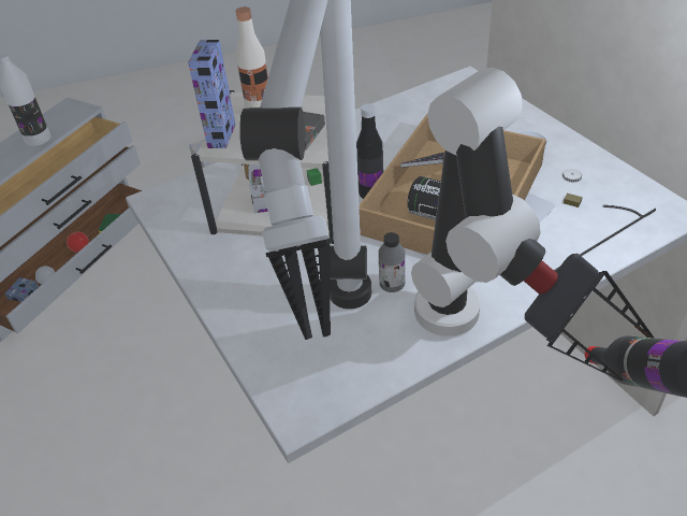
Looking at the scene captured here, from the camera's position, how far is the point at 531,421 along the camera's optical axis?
2130 mm

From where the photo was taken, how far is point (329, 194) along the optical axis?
1464 millimetres

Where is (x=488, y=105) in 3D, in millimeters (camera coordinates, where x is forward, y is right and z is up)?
(1009, 206, 215)

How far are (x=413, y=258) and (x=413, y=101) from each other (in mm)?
627

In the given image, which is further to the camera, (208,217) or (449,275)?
(208,217)

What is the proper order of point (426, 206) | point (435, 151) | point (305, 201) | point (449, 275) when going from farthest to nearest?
point (435, 151) > point (426, 206) > point (449, 275) > point (305, 201)

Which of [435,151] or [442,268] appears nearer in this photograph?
[442,268]

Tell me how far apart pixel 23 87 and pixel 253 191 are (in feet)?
3.825

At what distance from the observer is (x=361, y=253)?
1354mm

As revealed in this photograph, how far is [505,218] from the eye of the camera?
1025 millimetres

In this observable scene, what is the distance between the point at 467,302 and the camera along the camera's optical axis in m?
1.364

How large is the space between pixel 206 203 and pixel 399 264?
1.490 feet

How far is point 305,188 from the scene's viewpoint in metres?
0.888

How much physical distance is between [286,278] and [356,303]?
0.514 m

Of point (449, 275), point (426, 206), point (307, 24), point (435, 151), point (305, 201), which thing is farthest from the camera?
point (435, 151)

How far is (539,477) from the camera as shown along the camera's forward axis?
1.997 metres

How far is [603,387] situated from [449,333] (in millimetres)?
1084

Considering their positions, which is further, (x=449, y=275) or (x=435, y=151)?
(x=435, y=151)

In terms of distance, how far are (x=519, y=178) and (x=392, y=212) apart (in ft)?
1.051

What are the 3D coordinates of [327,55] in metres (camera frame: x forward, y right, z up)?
(1.149, -0.025, 0.327)

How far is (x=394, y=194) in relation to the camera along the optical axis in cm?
166.9

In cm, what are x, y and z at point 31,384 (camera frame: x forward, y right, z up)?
(234.8, -102.9, -41.6)

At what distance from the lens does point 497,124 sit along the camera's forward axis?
1025 mm
